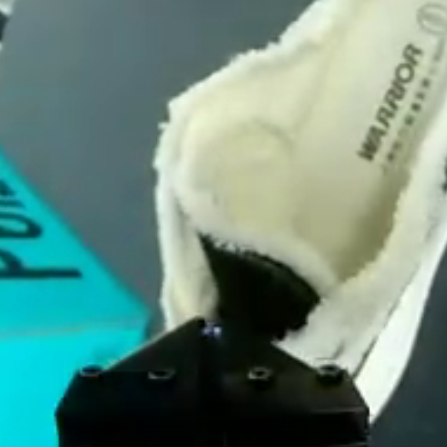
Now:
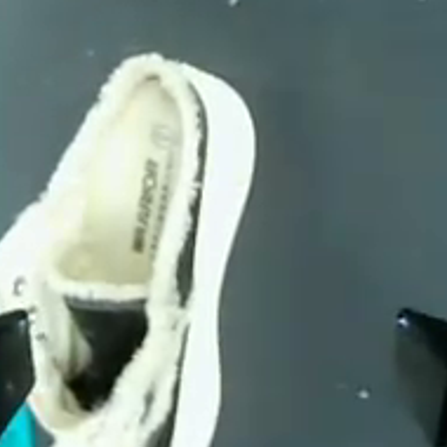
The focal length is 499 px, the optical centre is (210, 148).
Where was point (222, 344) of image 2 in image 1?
[427, 308]
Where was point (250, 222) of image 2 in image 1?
out of view
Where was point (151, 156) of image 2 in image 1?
[414, 41]
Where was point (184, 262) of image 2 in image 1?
out of view
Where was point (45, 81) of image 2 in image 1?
out of view
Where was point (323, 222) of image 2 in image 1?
out of view
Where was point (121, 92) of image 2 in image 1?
out of view
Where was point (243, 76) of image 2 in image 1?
out of view
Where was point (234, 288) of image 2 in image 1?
out of view
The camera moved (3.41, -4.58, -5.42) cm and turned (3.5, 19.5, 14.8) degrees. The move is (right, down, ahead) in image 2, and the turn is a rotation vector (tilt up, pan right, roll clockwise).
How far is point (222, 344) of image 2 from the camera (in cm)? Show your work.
In image 1: (427, 308)
Lens distortion: too large to triangulate
Estimated depth ≈ 26.6 cm
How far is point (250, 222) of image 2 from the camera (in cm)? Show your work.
In image 1: out of view, so can't triangulate
Estimated depth ≈ 25.9 cm
